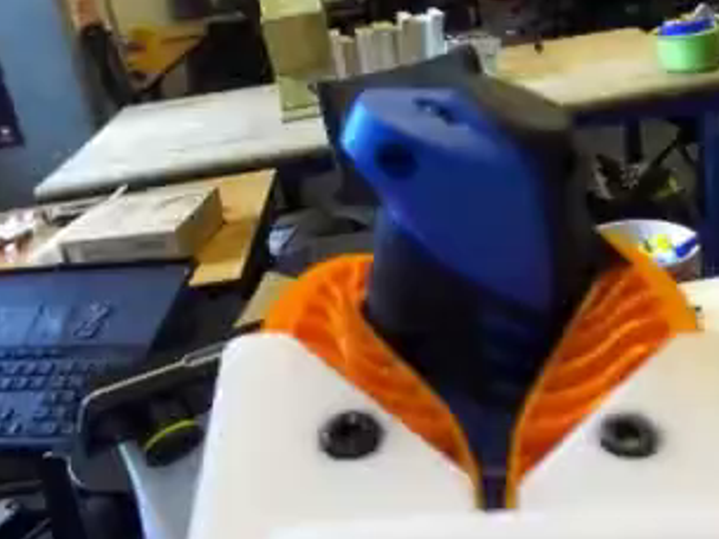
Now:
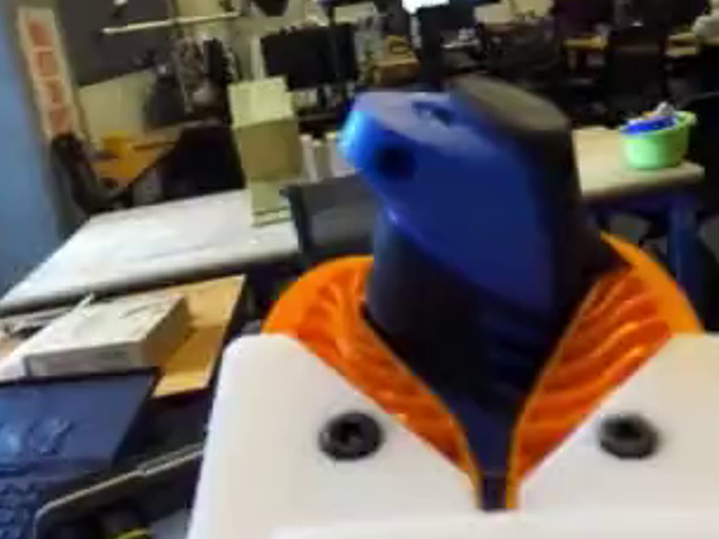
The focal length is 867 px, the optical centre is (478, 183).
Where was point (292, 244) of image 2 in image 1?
[321, 140]
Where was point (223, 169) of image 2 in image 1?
[252, 63]
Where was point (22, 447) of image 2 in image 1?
[63, 331]
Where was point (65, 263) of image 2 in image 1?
[97, 153]
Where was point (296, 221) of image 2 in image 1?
[325, 117]
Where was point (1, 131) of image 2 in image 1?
[29, 19]
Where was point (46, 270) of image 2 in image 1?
[79, 160]
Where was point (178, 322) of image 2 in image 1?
[211, 214]
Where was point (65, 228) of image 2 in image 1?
[96, 118]
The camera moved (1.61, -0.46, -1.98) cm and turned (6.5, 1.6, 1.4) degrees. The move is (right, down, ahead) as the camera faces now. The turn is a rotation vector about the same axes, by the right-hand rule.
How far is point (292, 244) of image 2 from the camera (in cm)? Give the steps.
Same point in image 1: (321, 140)
Lens distortion: small
Without the rotation = (321, 140) rotated by (-6.5, -1.6, -1.4) degrees = (296, 243)
Disparity in x = 296 - 292 = 4 px, too small to triangulate
Depth ≈ 223.6 cm
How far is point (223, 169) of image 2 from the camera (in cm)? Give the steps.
Same point in image 1: (252, 63)
Lens distortion: small
Without the rotation = (252, 63) rotated by (-6.5, -1.6, -1.4) degrees = (226, 167)
Disparity in x = 226 - 223 = 3 px, too small to triangulate
Depth ≈ 434.4 cm
